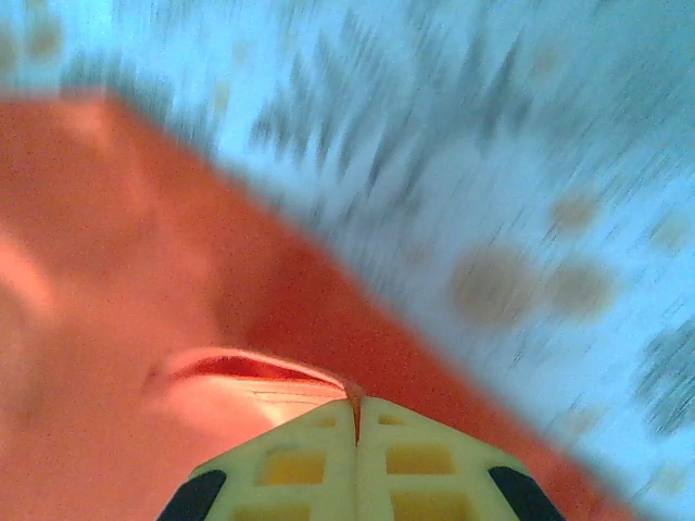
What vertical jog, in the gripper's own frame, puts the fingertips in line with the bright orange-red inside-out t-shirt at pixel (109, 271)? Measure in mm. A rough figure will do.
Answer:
Shift 44 millimeters down.
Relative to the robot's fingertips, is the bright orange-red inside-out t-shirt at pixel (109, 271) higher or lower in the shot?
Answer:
The bright orange-red inside-out t-shirt at pixel (109, 271) is higher in the shot.
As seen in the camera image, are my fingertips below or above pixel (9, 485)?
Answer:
The fingertips appear above pixel (9, 485) in the camera image.
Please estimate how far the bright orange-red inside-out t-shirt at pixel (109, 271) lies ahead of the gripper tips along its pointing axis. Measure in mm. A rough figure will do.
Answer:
That'd be 164 millimeters.
